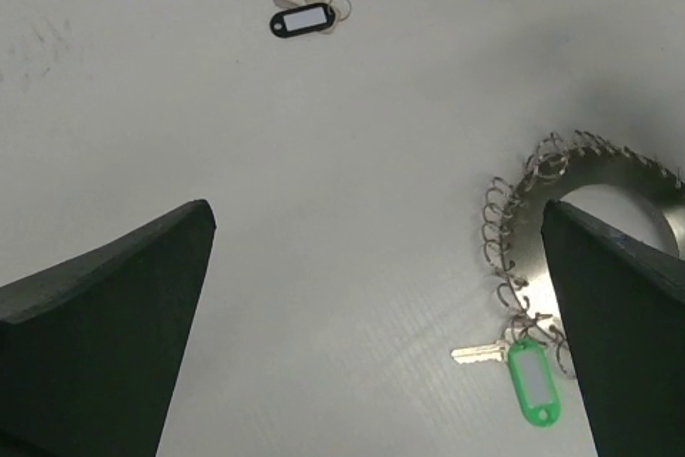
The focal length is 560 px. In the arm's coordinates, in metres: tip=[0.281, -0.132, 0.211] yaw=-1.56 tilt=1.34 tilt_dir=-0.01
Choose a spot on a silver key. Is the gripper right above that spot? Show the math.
Silver key: pixel (484, 353)
Where the gripper would land: (350, 325)
Error right in the picture ~ 0.080 m
Error up in the picture ~ -0.016 m
Picture right, in the arm's axes = (cos(yaw), sin(yaw)) = (cos(-1.56), sin(-1.56)) = (0.011, -1.000)
Picture up, in the arm's axes = (-sin(yaw), cos(yaw)) = (1.000, 0.011)
Move = error right * picture right + error up * picture up = 0.080 * (0.011, -1.000) + (-0.016) * (1.000, 0.011) = (-0.015, -0.080) m
Goal = tip + move = (0.281, -0.132) + (-0.015, -0.080) = (0.266, -0.212) m
Distance to move = sqrt((-0.015)**2 + (-0.080)**2) = 0.081 m
Lined up (within 0.02 m)? 0.081 >= 0.02, so no
